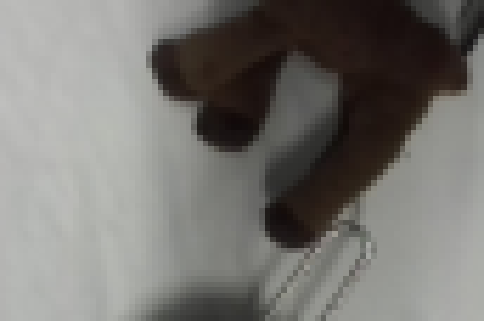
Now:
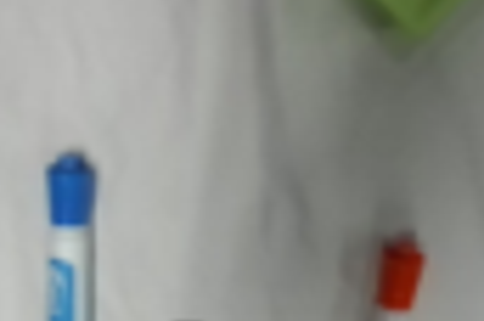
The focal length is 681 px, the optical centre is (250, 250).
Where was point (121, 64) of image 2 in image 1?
[459, 275]
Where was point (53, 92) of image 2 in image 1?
[411, 299]
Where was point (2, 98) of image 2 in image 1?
[375, 308]
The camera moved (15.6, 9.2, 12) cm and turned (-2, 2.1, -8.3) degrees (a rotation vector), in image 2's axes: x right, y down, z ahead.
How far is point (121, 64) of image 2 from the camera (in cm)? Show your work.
Match in image 1: (459, 275)
Lens distortion: small
Without the rotation = (459, 275) rotated by (2, -2.1, 8.3) degrees = (428, 279)
Parallax in x = 428 − 121 = 307 px
Pixels from centre = 428 − 250 = 178 px
Depth = (focal length × move right − pixels from centre × move ahead) ÷ parallax = (681 × 15.6 − 178 × 12) ÷ 307 = (10623.6 − 2136) ÷ 307 = 8487.6 ÷ 307 = 27.6 cm
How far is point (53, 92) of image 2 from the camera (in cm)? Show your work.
Match in image 1: (411, 299)
Lens distortion: small
Without the rotation = (411, 299) rotated by (2, -2.1, 8.3) degrees = (378, 296)
Parallax in x = 378 − 53 = 325 px
Pixels from centre = 378 − 250 = 128 px
Depth = (focal length × move right − pixels from centre × move ahead) ÷ parallax = (681 × 15.6 − 128 × 12) ÷ 325 = (10623.6 − 1536) ÷ 325 = 9087.6 ÷ 325 = 28.0 cm
